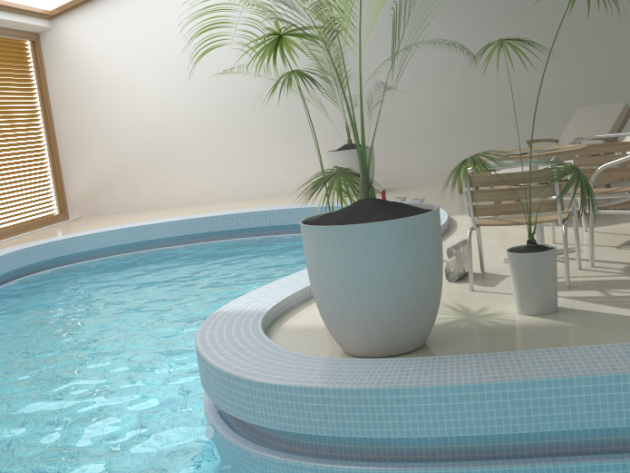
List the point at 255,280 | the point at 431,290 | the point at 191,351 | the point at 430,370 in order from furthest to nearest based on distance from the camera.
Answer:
the point at 255,280
the point at 191,351
the point at 431,290
the point at 430,370

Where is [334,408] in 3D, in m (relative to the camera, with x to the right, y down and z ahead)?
(0.07, 0.68, 3.17)

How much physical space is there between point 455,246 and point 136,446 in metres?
2.39

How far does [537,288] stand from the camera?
4072 mm

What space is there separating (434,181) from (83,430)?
8557mm

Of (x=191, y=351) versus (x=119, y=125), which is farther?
(x=119, y=125)

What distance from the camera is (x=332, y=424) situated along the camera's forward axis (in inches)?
125

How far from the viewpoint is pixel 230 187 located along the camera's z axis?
12.5m

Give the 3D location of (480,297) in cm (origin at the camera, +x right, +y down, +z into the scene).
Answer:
(94, 35, 462)

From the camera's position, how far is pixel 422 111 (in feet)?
38.7

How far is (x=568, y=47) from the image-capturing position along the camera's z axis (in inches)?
446

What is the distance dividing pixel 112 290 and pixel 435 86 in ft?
20.1

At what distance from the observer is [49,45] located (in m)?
12.6

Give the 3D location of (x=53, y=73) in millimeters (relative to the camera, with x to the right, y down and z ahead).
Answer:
(-4187, -2608, 12683)

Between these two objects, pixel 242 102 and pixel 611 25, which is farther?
pixel 242 102

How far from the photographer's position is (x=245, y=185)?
40.8 feet

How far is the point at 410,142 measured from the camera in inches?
469

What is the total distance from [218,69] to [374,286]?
9281 mm

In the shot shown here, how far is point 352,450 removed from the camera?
10.8 ft

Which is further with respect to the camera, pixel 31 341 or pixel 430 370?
pixel 31 341

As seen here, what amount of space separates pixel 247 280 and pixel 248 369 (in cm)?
387

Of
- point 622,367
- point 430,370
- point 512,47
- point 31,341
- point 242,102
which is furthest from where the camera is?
point 242,102

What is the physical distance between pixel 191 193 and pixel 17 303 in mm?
5293
